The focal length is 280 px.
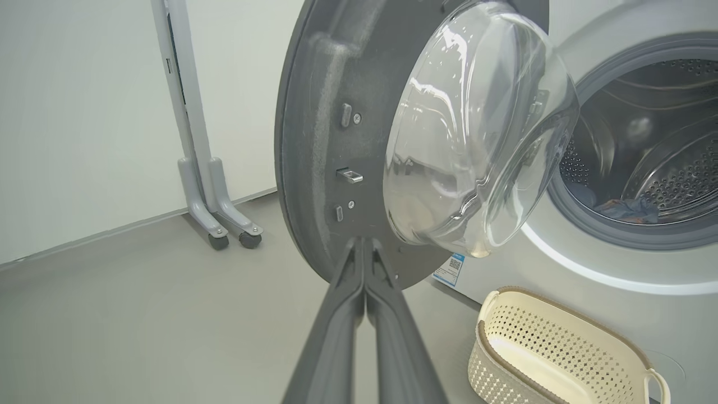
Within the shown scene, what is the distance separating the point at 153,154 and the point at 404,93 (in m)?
0.726

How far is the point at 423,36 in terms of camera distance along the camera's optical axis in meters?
0.180

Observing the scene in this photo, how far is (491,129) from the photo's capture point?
20.0 centimetres

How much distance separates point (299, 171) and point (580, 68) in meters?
0.486

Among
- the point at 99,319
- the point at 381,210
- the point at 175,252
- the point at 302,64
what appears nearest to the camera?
the point at 302,64

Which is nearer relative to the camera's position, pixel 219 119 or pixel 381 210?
pixel 381 210

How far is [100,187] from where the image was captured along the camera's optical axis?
0.611 meters

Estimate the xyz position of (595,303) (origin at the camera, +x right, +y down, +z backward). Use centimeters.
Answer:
(42.6, 16.1, -47.4)

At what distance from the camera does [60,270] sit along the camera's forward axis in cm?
51.8

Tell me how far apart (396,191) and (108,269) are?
0.659 metres

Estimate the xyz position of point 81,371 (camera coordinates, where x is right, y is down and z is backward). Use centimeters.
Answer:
(-42.9, 24.2, -38.8)

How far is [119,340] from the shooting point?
438mm

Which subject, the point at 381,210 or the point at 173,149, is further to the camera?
the point at 173,149

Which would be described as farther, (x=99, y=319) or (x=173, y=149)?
(x=173, y=149)

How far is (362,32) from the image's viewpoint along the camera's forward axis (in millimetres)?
150

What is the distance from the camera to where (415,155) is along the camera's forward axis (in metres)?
0.196

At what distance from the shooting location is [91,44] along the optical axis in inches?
19.30

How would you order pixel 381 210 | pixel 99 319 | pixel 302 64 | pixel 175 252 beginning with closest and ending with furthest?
pixel 302 64
pixel 381 210
pixel 99 319
pixel 175 252

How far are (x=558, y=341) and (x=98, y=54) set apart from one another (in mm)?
1067

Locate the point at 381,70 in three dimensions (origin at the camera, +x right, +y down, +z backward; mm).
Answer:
(14, -89, -166)

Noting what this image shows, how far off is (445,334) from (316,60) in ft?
1.926

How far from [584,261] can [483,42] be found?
1.567ft

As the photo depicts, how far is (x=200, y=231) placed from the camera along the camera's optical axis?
695 mm
